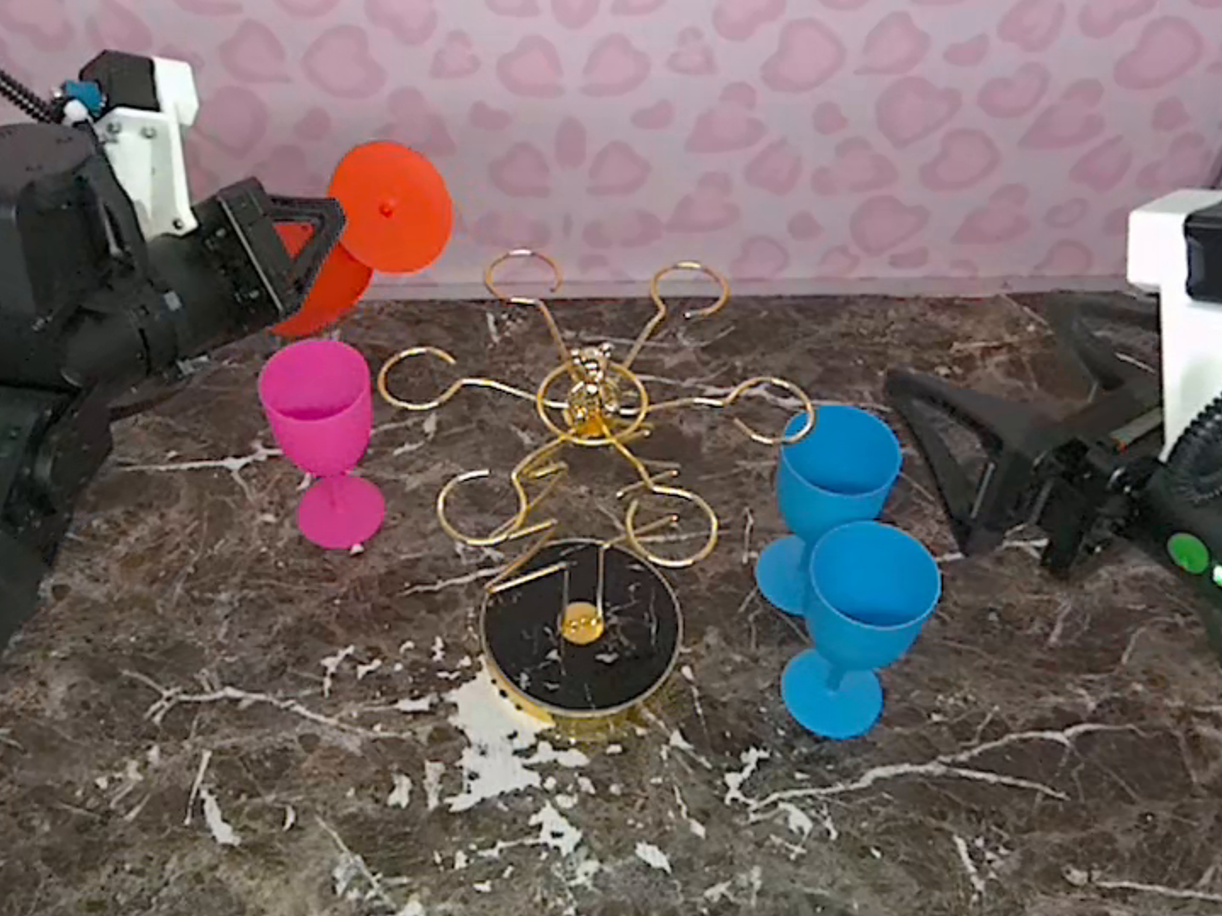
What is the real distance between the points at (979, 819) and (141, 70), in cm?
74.4
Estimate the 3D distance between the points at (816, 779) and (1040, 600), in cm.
25.0
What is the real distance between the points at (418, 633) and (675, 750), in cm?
21.6
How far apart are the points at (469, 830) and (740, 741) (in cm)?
20.8
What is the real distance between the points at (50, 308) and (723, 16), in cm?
70.4
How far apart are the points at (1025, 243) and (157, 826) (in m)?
0.935
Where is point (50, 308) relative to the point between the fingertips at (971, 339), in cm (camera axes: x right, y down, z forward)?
-38.2, -1.1, -2.6
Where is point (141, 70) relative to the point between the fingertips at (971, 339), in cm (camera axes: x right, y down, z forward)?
-37.1, -13.1, 6.7
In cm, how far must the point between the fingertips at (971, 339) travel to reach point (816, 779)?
48.5
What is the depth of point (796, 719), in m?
0.951
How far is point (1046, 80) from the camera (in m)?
1.103
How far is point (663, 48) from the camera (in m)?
1.065
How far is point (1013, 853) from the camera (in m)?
0.886
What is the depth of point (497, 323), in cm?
120.6
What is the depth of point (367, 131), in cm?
112.9
